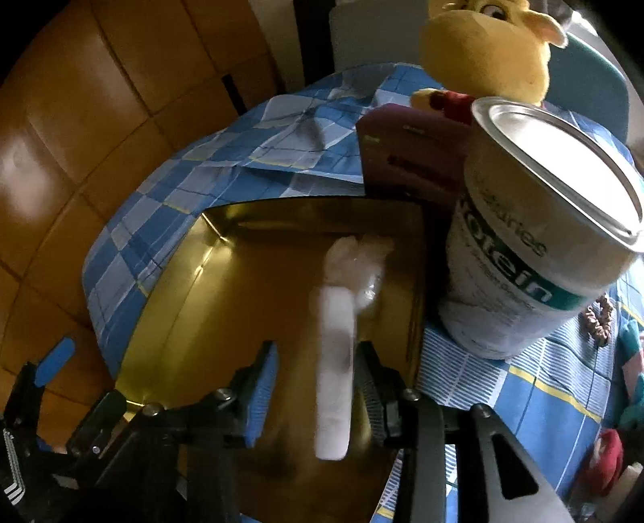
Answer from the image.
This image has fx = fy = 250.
Q: Guess how far point x=364, y=95 is from the lens. Give it in cm. Just the number.
A: 45.0
Q: Guess how far point x=361, y=81 is from the lens. Give it in cm. Just the number.
A: 48.5
Q: Guess how far point x=197, y=97 is from the lens. Give it in cm. Just the number.
A: 74.6
Q: Guess how far point x=397, y=85 is from the lens. Give it in cm. Just the number.
A: 40.2
